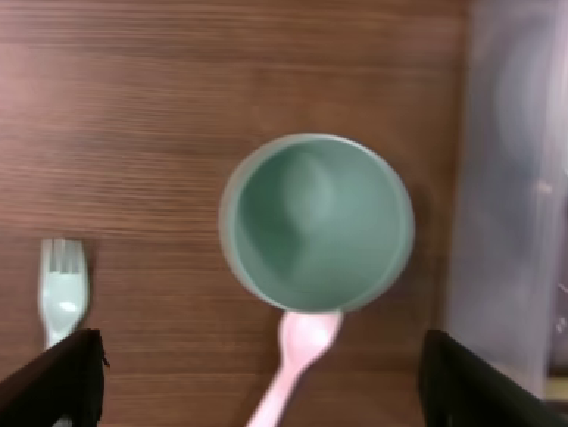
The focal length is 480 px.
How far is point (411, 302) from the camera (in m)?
0.298
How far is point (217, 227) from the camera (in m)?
0.277
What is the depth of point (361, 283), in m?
0.208
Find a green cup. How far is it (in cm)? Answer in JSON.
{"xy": [317, 214], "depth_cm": 27.3}
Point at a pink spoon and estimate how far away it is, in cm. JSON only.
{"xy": [308, 329], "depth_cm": 28.7}
